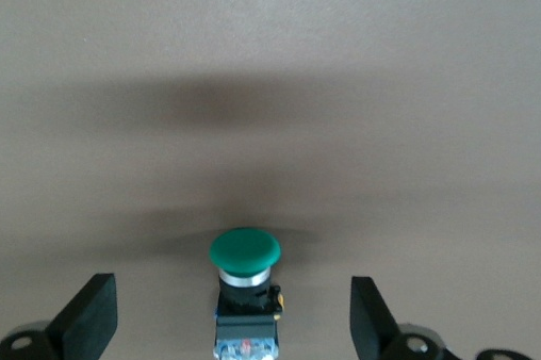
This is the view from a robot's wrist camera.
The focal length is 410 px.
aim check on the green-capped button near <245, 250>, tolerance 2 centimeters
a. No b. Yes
b. Yes
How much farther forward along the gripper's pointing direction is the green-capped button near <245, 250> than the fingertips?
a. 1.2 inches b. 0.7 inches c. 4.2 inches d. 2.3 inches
d. 2.3 inches
